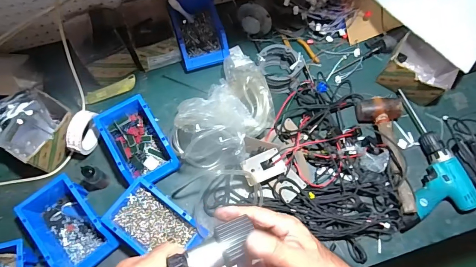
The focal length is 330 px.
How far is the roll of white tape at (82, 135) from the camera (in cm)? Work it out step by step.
Opposite edges: (83, 109), (83, 155)
Real size ≈ 10.1 cm
Size in pixels = 155 - 109 = 46 px
Depth = focal length * real size / size in pixels = 330 * 10.1 / 46 = 72.5 cm
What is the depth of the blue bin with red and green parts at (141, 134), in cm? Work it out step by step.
Opposite edges: (113, 106), (156, 182)
Real size ≈ 19.5 cm
Size in pixels = sqrt((156 - 113)^2 + (182 - 106)^2) = 87 px
Depth = focal length * real size / size in pixels = 330 * 19.5 / 87 = 74.0 cm
